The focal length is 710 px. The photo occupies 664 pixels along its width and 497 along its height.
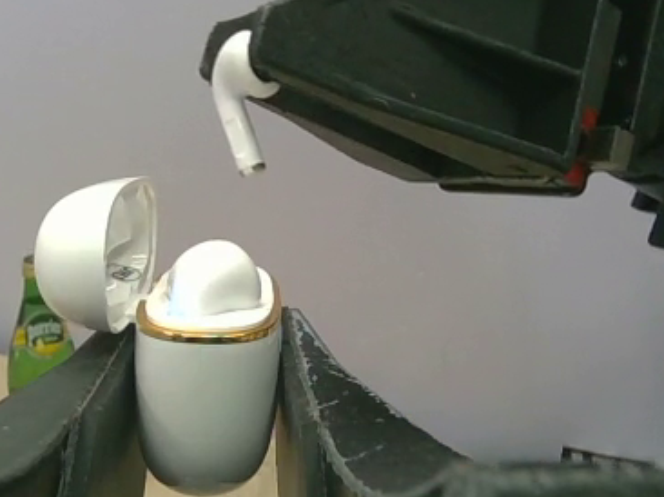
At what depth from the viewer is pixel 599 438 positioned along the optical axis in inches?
28.53

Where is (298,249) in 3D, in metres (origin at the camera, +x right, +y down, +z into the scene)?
(-0.036, 0.000, 0.744)

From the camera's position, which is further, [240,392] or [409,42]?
[409,42]

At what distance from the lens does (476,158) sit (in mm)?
172

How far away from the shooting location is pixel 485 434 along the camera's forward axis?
75.3 centimetres

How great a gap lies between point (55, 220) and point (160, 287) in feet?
0.066

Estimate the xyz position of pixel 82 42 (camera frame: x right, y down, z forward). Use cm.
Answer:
(-27.2, -22.5, 73.6)

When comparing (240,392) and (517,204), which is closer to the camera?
(240,392)

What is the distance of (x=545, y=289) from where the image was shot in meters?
0.692

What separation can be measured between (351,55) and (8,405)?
0.099 m

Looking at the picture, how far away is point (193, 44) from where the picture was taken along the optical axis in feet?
2.312

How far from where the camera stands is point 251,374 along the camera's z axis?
106mm

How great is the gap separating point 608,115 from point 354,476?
5.60 inches

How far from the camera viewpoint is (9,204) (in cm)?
82.6

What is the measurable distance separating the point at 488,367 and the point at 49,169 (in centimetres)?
53.2

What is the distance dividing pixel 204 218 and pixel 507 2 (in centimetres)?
61.7

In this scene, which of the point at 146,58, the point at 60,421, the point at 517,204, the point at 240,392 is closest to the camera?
the point at 60,421

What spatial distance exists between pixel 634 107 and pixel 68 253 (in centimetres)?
13.9

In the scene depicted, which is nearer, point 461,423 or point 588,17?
point 588,17

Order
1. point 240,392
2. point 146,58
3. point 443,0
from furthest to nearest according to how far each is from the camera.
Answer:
point 146,58, point 443,0, point 240,392

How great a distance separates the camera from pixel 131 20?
0.714 meters

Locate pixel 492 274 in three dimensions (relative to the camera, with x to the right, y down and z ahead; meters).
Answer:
(0.152, 0.024, 0.701)

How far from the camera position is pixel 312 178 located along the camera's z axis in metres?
0.716
